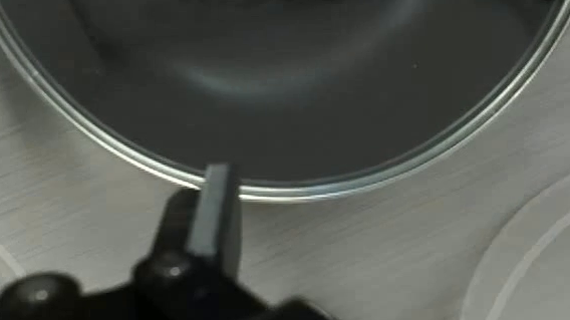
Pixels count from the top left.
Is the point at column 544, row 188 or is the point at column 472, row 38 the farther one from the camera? In this photo, of the point at column 544, row 188 and the point at column 472, row 38, the more distant one is the point at column 544, row 188.
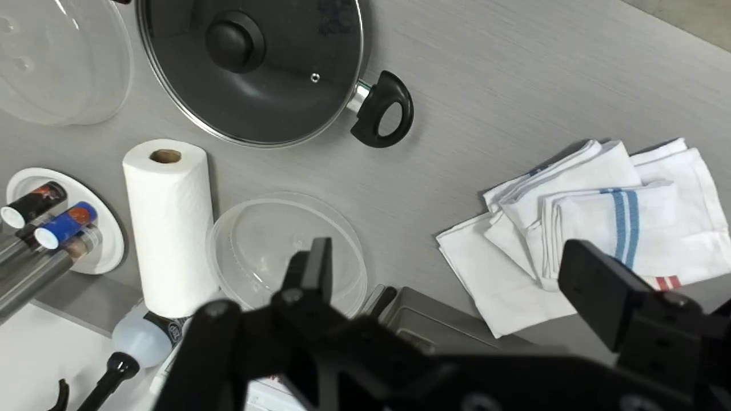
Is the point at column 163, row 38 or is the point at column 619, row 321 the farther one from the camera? In this photo, of the point at column 163, row 38 and the point at column 619, row 321, the more distant one is the point at column 163, row 38.
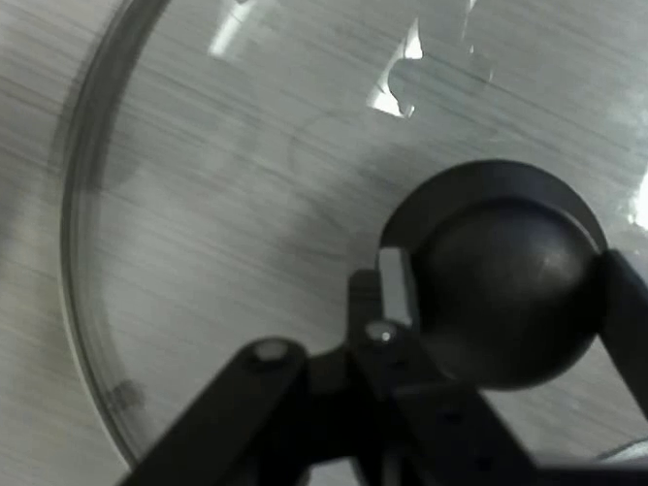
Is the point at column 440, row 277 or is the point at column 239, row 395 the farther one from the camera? In this photo, of the point at column 440, row 277 and the point at column 239, row 395, the more distant one is the point at column 440, row 277.
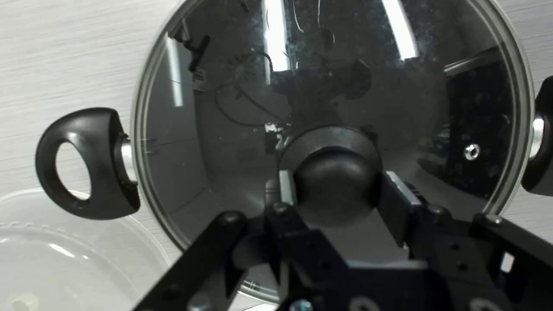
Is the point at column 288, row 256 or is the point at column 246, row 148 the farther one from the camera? In this photo, of the point at column 288, row 256 and the point at column 246, row 148, the more distant one is the point at column 246, row 148.
